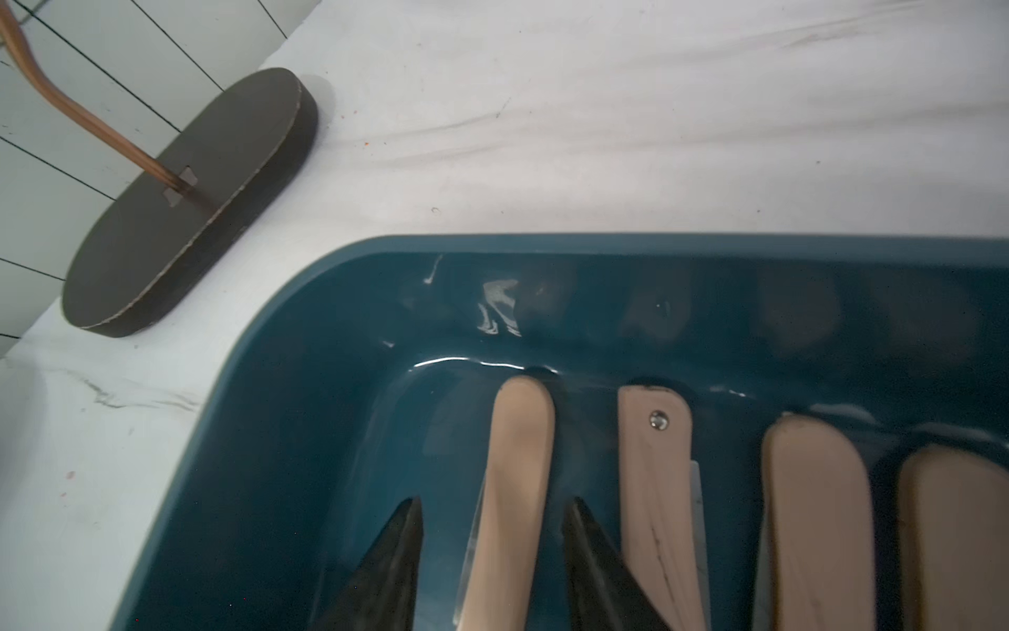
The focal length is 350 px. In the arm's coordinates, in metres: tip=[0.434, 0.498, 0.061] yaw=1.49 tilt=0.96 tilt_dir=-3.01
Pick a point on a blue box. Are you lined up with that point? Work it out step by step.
Blue box: pixel (327, 306)
Spot straight below the gripper: (511, 515)
Offset right in the image ≈ -0.051 m
Offset up in the image ≈ 0.056 m
Image right, in the arm's axes = (cos(yaw), sin(yaw)) = (cos(1.49), sin(1.49)) = (0.081, 0.997)
Image up, in the arm's axes = (-sin(yaw), cos(yaw)) = (-0.997, 0.081)
Move = offset right × image right + offset up × image up = -0.051 × (0.081, 0.997) + 0.056 × (-0.997, 0.081) = (-0.060, -0.046) m
Target = tip + move = (0.434, 0.498) + (-0.060, -0.046) = (0.374, 0.452) m
Length of the move = √((-0.060)² + (-0.046)²) = 0.076 m
Lined up (within 0.02 m)? 0.076 ≥ 0.02, so no
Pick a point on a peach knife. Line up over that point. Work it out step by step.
Peach knife: pixel (518, 436)
Spot straight below the gripper: (511, 515)
Offset right in the image ≈ 0.002 m
Offset up in the image ≈ 0.022 m
Image right, in the arm's axes = (cos(yaw), sin(yaw)) = (cos(1.49), sin(1.49)) = (0.081, 0.997)
Image up, in the arm's axes = (-sin(yaw), cos(yaw)) = (-0.997, 0.081)
Move = offset right × image right + offset up × image up = 0.002 × (0.081, 0.997) + 0.022 × (-0.997, 0.081) = (-0.022, 0.004) m
Target = tip + move = (0.434, 0.498) + (-0.022, 0.004) = (0.412, 0.502) m
Length of the move = √((-0.022)² + 0.004²) = 0.022 m
Already lined up (within 0.02 m)? 0.022 ≥ 0.02, so no
